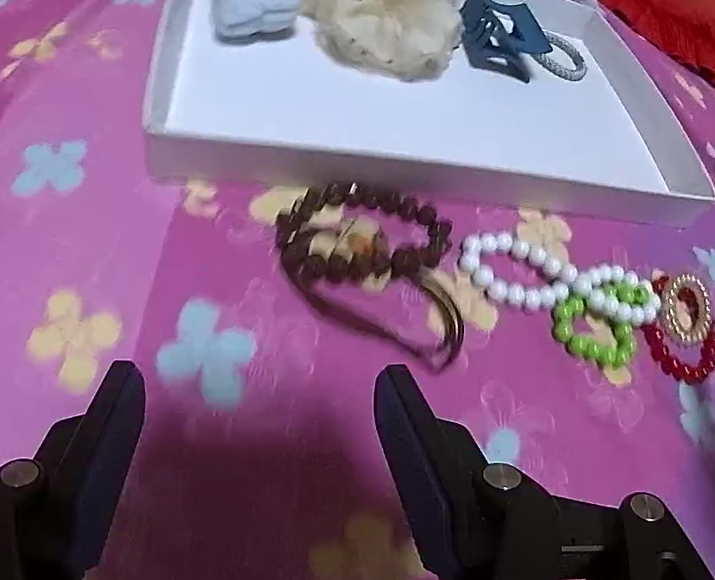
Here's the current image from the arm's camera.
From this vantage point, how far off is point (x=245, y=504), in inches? 6.5 inches
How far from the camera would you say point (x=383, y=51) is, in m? 0.276 metres
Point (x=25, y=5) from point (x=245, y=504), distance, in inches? 13.6 inches
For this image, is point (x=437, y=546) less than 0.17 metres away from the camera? Yes
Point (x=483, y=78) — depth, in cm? 31.7 centimetres
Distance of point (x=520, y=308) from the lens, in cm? 23.4 centimetres
